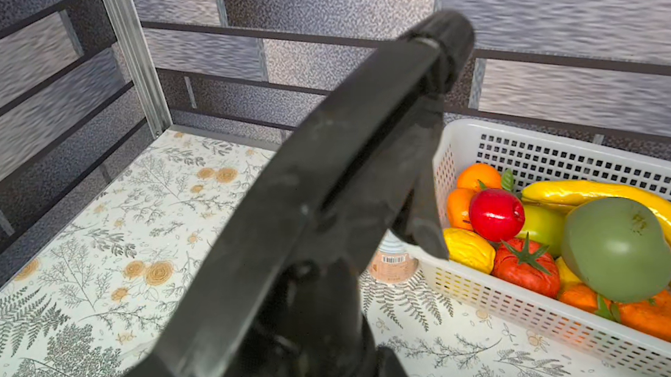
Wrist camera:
Q: Rotate the picture 270 degrees clockwise. Does the red apple end up above or below the big green fruit seen at (617, 253)?
A: below
Q: Would the red apple be left of centre in a horizontally flipped copy of this image?
A: yes
